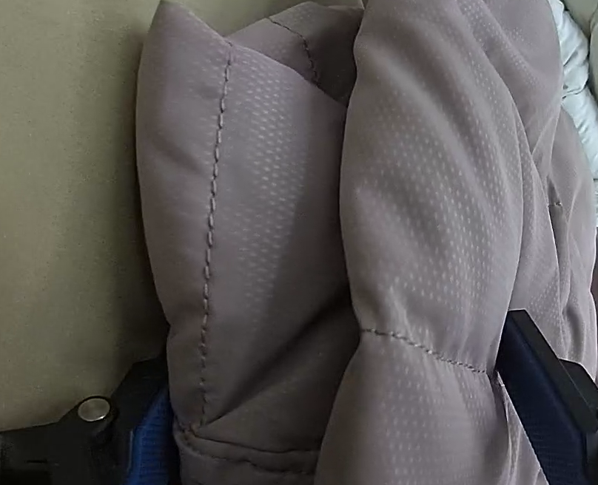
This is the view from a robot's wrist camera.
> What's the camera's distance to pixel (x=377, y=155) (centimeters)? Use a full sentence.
Seen from the camera, pixel (x=377, y=155) lies at a depth of 8.2cm.
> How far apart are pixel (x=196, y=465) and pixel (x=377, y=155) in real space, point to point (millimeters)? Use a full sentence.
A string stretched from pixel (x=196, y=465) to pixel (x=377, y=155) would measure 70mm.
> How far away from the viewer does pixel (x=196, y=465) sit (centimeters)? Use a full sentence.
Relative to the camera, pixel (x=196, y=465) sits at a depth of 8.1cm.
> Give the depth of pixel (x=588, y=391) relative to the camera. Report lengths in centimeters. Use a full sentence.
From the viewpoint of this photo, pixel (x=588, y=391) is 7.2cm away.
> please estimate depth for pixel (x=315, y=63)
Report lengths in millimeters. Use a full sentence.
The distance between the lens and pixel (x=315, y=63) is 105mm.
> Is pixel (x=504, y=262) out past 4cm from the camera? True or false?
true
